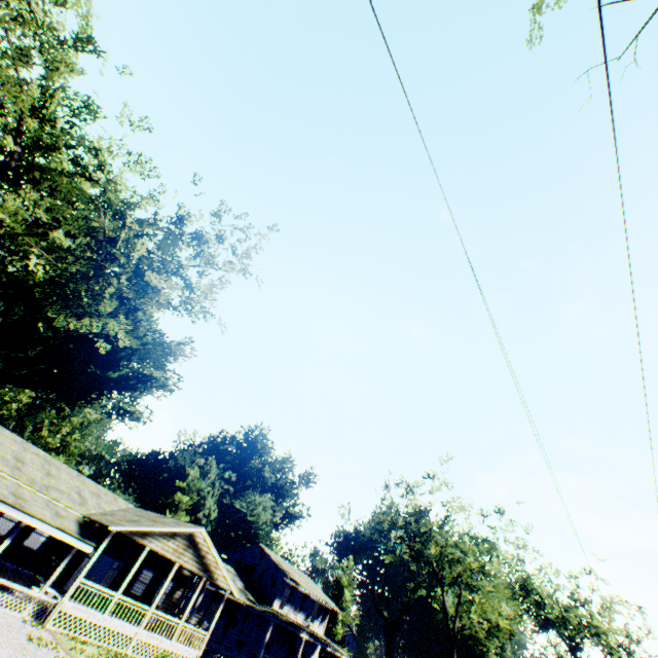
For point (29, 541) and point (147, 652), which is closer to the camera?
point (147, 652)

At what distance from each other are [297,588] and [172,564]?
18752mm

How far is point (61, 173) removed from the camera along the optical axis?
13.5 metres

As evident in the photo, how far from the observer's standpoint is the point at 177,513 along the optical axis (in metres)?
44.4

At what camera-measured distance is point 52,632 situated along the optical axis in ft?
52.1

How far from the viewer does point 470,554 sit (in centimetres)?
3350

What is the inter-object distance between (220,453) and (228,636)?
106ft

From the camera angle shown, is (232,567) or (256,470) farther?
(256,470)

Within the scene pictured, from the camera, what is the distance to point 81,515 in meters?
20.9

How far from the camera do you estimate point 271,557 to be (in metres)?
38.5

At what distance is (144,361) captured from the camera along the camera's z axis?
4931cm

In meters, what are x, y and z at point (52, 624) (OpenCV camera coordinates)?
(-13.77, 14.74, 16.41)

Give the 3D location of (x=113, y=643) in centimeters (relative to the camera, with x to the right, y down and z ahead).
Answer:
(-1240, 1808, 1894)

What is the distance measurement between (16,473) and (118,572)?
30.3ft

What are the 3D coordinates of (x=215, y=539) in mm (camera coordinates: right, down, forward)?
(-17708, 32772, 51281)

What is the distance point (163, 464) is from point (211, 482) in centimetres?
1248

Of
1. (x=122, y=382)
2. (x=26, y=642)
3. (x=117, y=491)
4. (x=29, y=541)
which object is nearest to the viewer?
(x=26, y=642)

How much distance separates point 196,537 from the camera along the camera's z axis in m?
22.6

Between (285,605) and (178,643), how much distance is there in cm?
1934

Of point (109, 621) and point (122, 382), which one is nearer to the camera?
point (109, 621)

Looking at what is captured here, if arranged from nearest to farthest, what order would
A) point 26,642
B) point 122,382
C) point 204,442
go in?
point 26,642
point 122,382
point 204,442

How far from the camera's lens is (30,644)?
1328cm

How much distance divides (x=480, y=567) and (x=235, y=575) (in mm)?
25504
